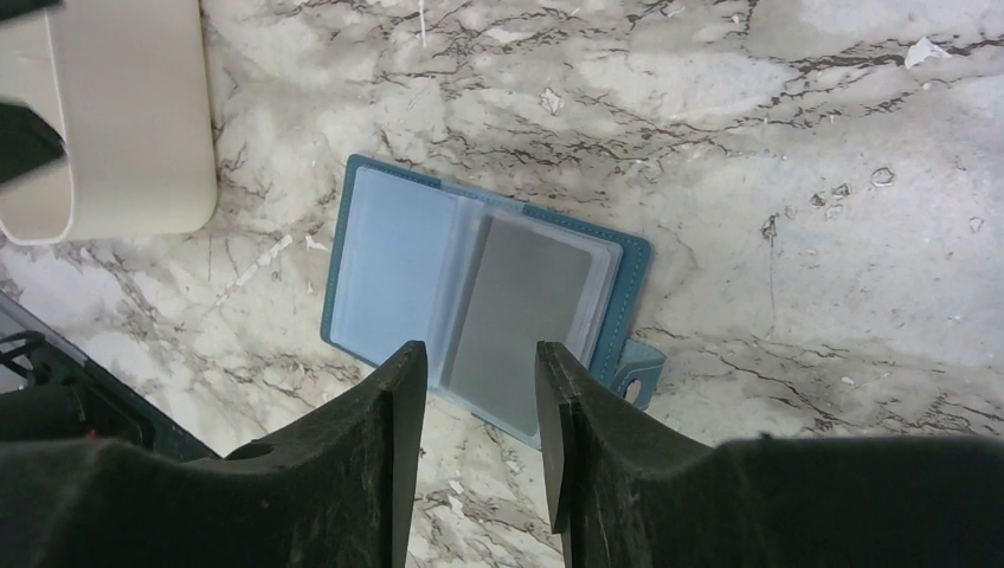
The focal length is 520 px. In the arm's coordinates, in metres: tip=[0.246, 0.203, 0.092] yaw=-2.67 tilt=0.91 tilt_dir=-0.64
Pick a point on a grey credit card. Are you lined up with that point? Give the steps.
Grey credit card: pixel (528, 286)
Going straight down, the gripper lands at: (570, 319)
Gap right in the image ≈ -0.018 m
Gap up in the image ≈ 0.013 m
Image right, in the arm's axes = (cos(yaw), sin(yaw)) = (cos(-2.67), sin(-2.67)) = (-0.891, -0.454)
Image up, in the arm's axes = (-sin(yaw), cos(yaw)) = (0.454, -0.891)
Move = gap right × image right + gap up × image up = -0.018 × (-0.891, -0.454) + 0.013 × (0.454, -0.891) = (0.022, -0.003) m
Target = tip + move = (0.246, 0.203) + (0.022, -0.003) = (0.268, 0.200) m
Distance to move = √(0.022² + (-0.003)²) = 0.022 m
Lined up (within 0.02 m)? 0.022 ≥ 0.02, so no
